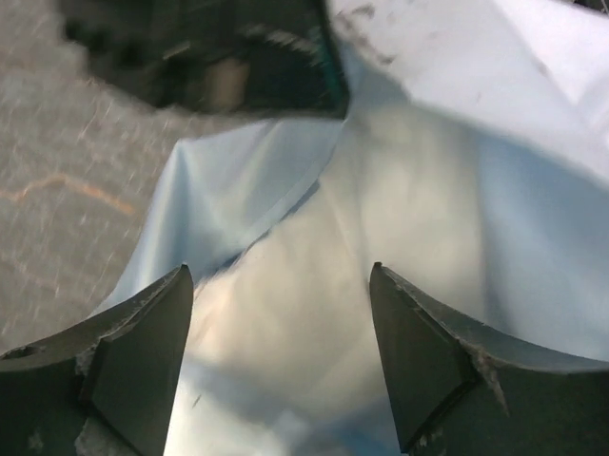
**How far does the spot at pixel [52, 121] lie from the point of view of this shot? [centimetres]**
roughly 35.9 cm

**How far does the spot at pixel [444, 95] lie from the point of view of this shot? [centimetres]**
roughly 14.1 cm

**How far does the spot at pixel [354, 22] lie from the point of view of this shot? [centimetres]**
roughly 15.8 cm

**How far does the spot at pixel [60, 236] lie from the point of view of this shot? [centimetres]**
roughly 33.4 cm

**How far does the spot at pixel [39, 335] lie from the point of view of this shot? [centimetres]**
roughly 31.4 cm

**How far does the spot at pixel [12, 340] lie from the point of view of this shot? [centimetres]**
roughly 31.3 cm

